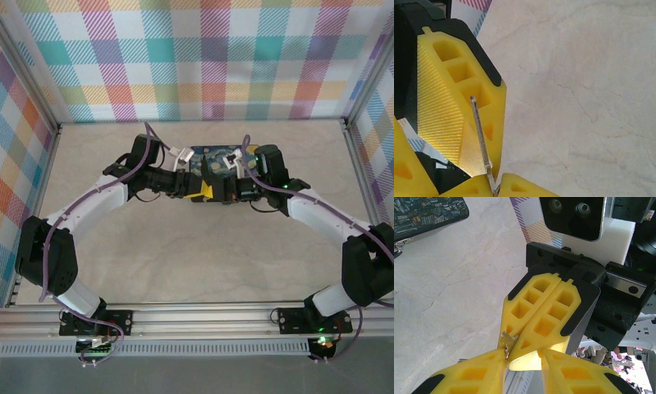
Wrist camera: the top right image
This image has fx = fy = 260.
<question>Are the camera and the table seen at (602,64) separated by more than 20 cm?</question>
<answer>Yes.</answer>
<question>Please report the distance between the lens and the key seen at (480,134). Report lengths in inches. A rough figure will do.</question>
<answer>3 in.</answer>
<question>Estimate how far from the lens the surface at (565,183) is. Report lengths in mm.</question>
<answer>338 mm.</answer>
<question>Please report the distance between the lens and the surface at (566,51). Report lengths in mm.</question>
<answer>387 mm.</answer>
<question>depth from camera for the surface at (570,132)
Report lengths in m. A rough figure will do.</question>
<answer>0.35 m.</answer>
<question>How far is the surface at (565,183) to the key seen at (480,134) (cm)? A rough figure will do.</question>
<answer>28 cm.</answer>
